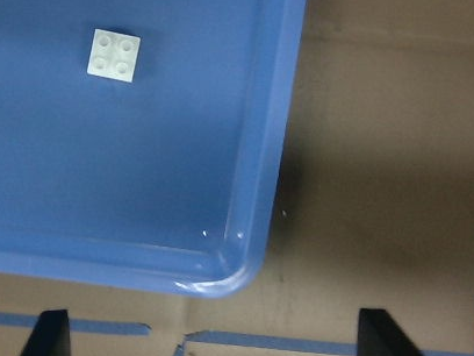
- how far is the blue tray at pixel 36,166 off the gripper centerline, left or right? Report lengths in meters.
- Left by 0.117 m
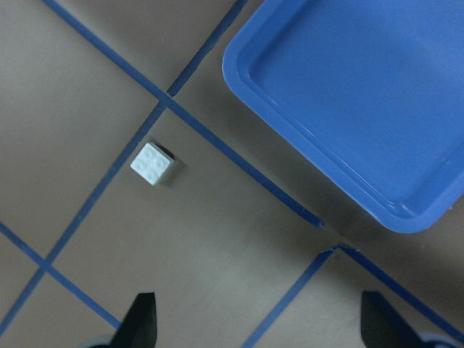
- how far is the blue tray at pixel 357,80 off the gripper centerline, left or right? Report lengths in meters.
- Right by 0.114 m
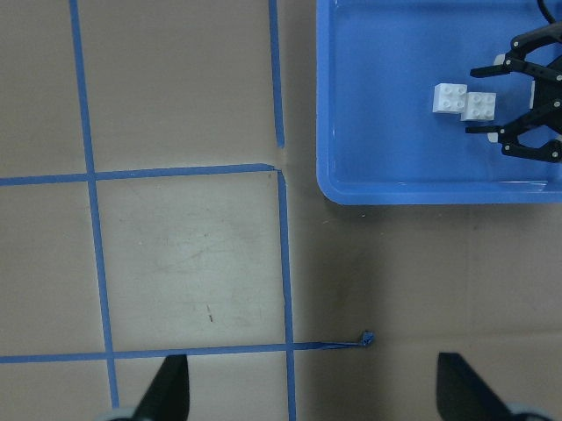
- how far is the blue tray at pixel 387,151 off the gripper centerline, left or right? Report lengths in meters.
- Right by 0.116 m
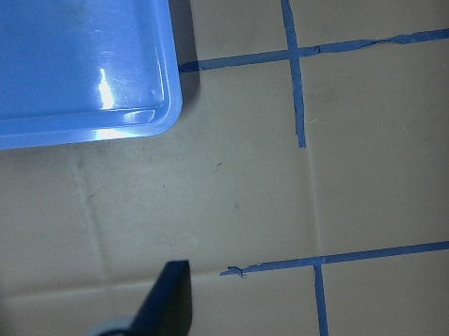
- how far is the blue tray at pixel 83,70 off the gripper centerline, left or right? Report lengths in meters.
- Left by 0.225 m
